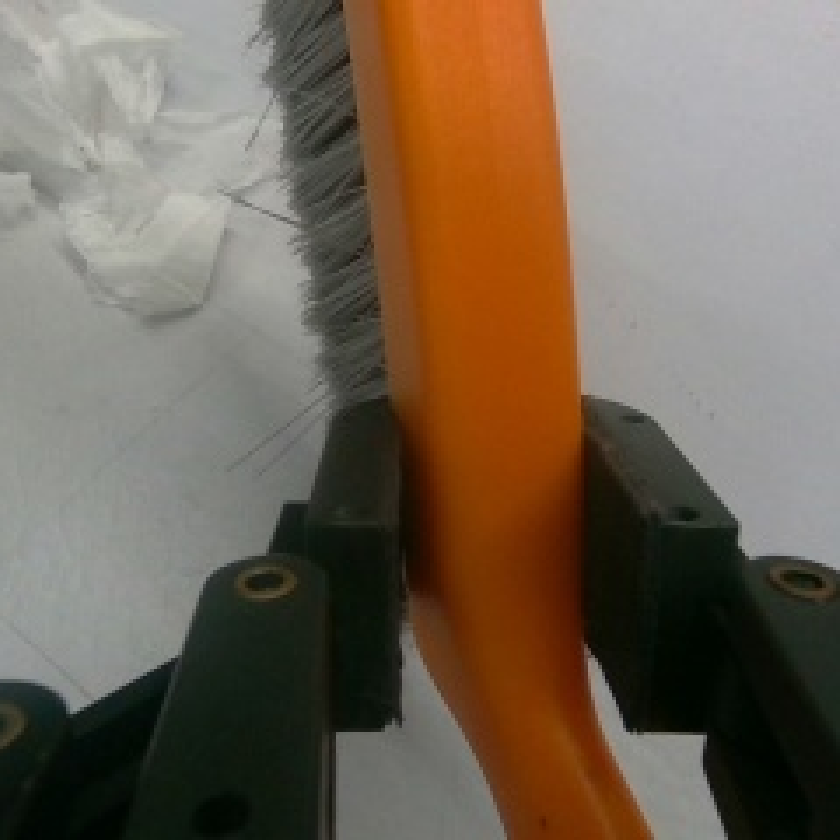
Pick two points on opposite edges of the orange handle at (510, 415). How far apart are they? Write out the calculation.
True size ≈ 2.1 cm
Edges: (404, 430), (578, 407)
Size in pixels = √((578 - 404)² + (430 - 407)²) = 176 px
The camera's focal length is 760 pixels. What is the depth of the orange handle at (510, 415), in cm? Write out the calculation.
Depth = focal length · true size / size in pixels = 760 · 2.1 / 176 = 9.1 cm
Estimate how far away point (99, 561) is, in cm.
16.8
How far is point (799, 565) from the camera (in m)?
0.07
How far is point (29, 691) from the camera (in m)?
0.06
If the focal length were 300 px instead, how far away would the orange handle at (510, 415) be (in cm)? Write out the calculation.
Depth = focal length · true size / size in pixels = 300 · 2.1 / 176 = 3.6 cm
